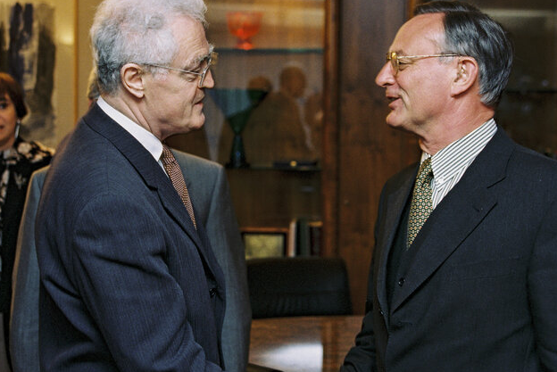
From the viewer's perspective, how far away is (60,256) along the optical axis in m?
1.41

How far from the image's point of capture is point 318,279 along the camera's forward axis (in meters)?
3.44

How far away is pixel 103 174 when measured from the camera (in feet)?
4.49

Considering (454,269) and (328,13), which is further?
(328,13)

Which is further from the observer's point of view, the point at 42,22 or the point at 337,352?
the point at 42,22

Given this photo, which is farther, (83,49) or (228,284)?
(83,49)

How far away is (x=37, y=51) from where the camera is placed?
3.91 metres

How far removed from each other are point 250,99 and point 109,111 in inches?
110

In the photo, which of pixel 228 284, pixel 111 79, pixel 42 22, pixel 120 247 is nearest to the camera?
pixel 120 247

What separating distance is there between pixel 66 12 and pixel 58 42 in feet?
0.59

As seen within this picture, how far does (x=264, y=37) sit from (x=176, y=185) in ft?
9.08

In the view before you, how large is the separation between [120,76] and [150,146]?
0.16 metres

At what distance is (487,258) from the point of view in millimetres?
1555

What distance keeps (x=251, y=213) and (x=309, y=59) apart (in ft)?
3.15

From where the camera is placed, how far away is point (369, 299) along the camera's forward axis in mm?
2013

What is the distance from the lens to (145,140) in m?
1.55

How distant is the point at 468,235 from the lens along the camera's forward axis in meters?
1.58

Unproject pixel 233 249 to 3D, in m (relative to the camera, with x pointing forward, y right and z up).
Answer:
(2.37, -0.14, -0.20)

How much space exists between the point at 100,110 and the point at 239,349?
1027mm

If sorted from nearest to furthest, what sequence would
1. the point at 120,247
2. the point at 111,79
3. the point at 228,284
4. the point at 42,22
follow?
the point at 120,247, the point at 111,79, the point at 228,284, the point at 42,22

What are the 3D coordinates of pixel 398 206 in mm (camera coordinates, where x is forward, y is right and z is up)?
(1853, 300, -51)

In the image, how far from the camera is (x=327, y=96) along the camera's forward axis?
13.3 ft

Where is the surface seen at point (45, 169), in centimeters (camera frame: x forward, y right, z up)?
(230, -73, 5)
